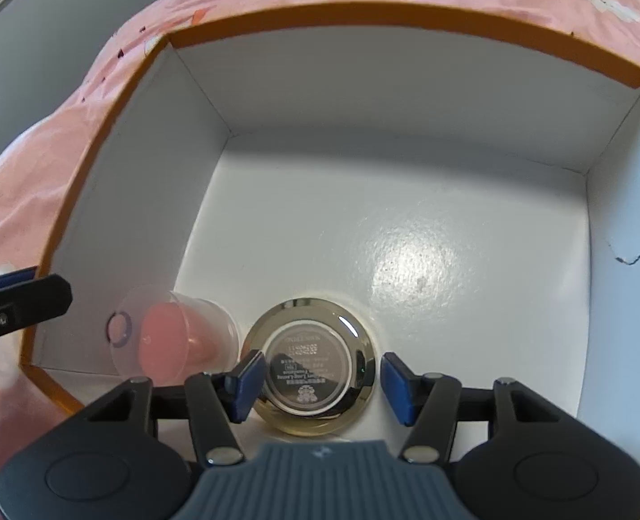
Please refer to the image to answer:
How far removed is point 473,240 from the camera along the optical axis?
195 mm

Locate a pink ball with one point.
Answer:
(172, 339)

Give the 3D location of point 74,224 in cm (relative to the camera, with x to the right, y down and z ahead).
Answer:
(-12.5, -2.0, 13.8)

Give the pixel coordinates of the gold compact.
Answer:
(313, 365)

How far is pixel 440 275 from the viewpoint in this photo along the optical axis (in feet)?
0.63

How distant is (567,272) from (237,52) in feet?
0.81

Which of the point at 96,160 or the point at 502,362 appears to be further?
the point at 502,362

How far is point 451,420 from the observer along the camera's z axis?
0.226 ft

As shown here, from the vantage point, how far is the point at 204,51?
175mm

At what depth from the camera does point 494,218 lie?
7.70 inches

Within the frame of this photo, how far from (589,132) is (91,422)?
10.52 inches

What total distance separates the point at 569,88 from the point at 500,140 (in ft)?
0.23

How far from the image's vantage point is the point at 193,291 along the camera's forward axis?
0.22 metres

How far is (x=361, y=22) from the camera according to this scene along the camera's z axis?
0.14 m

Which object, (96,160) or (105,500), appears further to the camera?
(96,160)

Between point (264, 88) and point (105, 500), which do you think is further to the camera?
point (264, 88)

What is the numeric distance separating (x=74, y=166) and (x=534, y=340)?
371mm

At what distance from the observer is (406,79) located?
0.17m

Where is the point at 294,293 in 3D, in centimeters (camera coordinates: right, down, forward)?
(-1.6, 2.1, 21.2)
